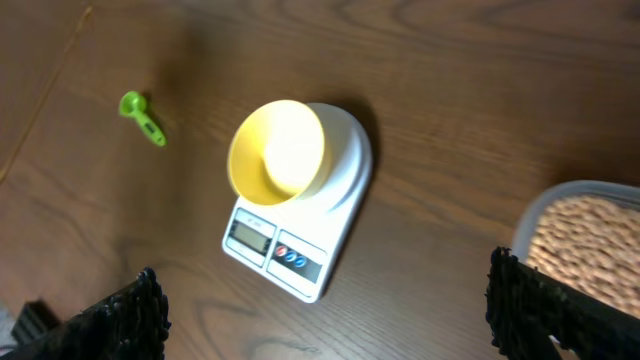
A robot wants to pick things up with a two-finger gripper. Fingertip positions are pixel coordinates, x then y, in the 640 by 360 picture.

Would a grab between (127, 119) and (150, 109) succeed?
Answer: Yes

